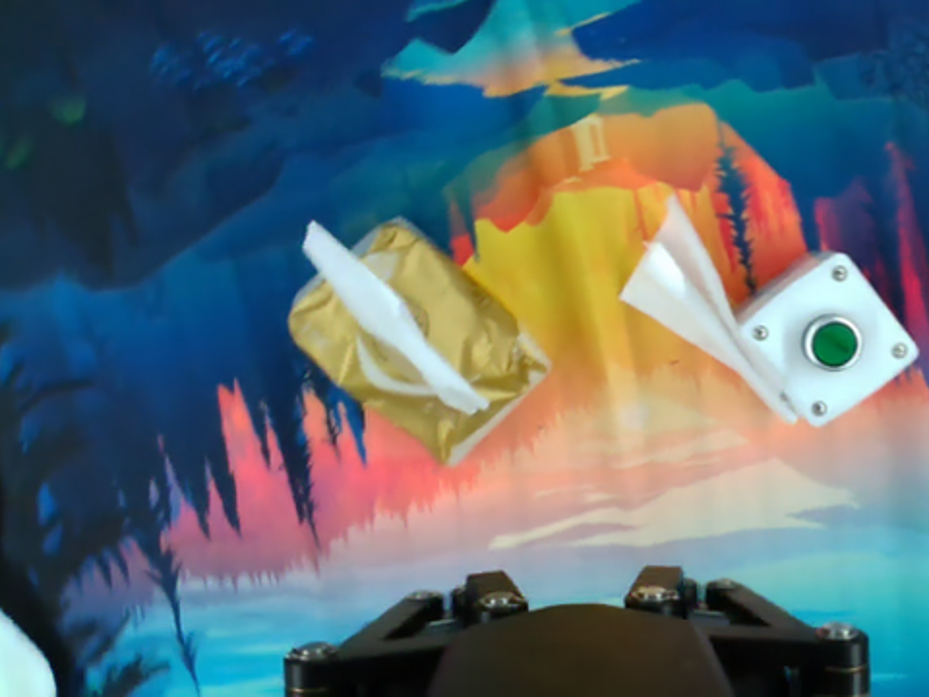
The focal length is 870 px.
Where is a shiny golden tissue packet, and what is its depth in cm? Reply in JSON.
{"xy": [473, 332], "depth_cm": 49.6}
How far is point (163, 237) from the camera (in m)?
0.55
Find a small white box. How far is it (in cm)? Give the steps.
Position in the image: (817, 318)
Endpoints: (776, 279), (866, 395)
Size in the image = sqrt((866 - 776)^2 + (395 - 279)^2) = 147 px
Physical size ≈ 8.0 cm
Depth = focal length * physical size / size in the image = 870 * 8.0 / 147 = 47.3 cm
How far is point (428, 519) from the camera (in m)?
0.57
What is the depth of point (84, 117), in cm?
54.3
